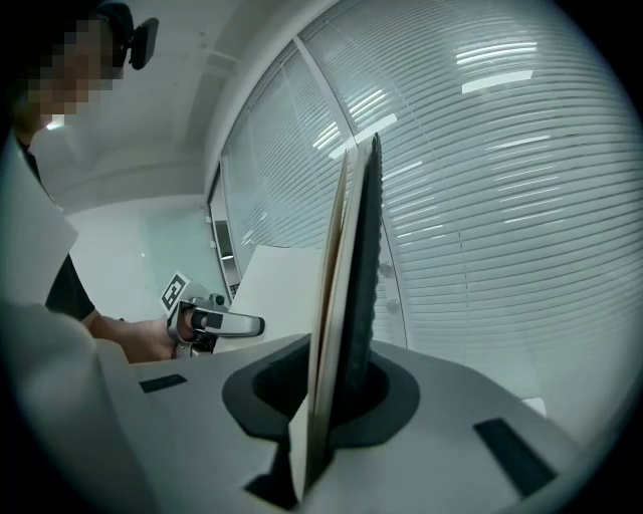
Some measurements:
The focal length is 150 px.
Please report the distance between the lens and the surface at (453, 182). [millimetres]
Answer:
I'd estimate 253 millimetres.
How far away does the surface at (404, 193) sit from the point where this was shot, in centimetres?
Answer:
33.2 centimetres from the camera.
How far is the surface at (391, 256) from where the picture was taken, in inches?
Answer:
Somewhere near 14.6 inches.
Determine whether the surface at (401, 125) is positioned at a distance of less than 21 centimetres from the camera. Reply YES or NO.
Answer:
NO.
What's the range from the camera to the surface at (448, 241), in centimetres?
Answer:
28.5 centimetres, roughly.
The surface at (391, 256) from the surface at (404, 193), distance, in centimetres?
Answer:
That's roughly 16.3 centimetres.
